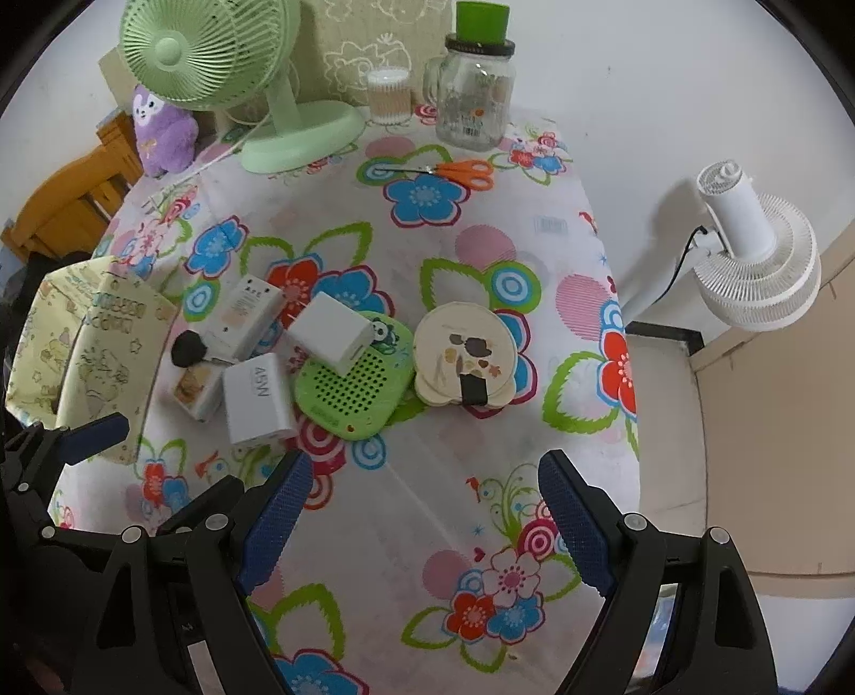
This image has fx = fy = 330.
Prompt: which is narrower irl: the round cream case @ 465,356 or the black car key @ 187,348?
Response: The black car key.

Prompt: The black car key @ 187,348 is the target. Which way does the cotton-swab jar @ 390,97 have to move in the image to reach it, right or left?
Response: Left.

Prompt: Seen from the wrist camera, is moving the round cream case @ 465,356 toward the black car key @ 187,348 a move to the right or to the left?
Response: Left.

